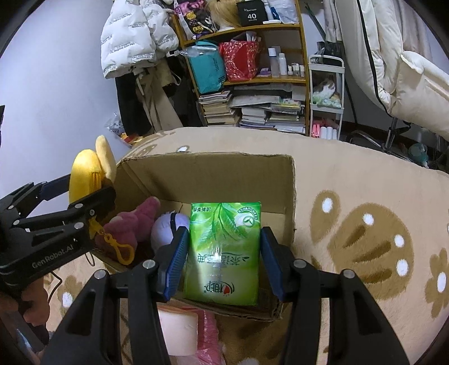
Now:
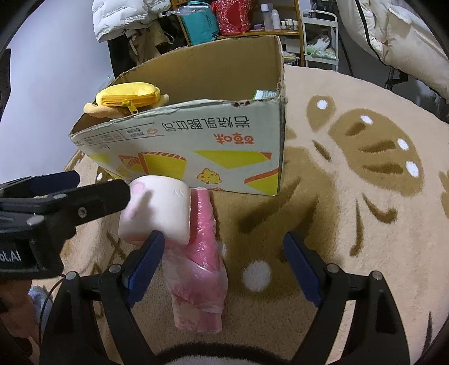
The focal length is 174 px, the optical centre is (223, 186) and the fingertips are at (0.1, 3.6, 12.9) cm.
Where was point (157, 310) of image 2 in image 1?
out of view
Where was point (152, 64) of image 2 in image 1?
[154, 161]
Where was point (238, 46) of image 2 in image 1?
[248, 162]
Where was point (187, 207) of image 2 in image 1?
[195, 332]
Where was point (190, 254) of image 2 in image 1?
[198, 355]
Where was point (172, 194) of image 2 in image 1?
[183, 329]
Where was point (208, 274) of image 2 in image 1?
out of view
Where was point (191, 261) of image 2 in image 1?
[199, 359]
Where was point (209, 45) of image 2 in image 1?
[218, 156]
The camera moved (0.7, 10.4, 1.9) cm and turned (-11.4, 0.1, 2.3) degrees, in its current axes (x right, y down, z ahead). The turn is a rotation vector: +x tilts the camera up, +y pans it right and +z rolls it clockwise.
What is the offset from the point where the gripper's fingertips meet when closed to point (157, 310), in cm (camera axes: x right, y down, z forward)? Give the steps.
Match in image 1: out of view, so can't triangulate
Depth by eye ≈ 13.2 cm
Right of the camera ≈ -6.7 cm
Down from the camera ≈ 12.6 cm
Offset = (right, down, depth) − fingertips = (-6.7, 12.6, 13.2) − (0.1, 3.6, 12.9) = (-6.8, 9.0, 0.3) cm
Is that point where the fingertips would close? no
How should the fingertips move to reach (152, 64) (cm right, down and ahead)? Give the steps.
Match in image 1: (154, 161)
Lens distortion: too large to triangulate
Depth by eye ≈ 19.1 cm
Right of the camera ≈ -10.3 cm
Down from the camera ≈ -17.7 cm
Offset = (right, down, depth) − fingertips = (-10.3, -17.7, 19.1) − (0.1, 3.6, 12.9) = (-10.4, -21.3, 6.2) cm
Is that point where the fingertips would close? no
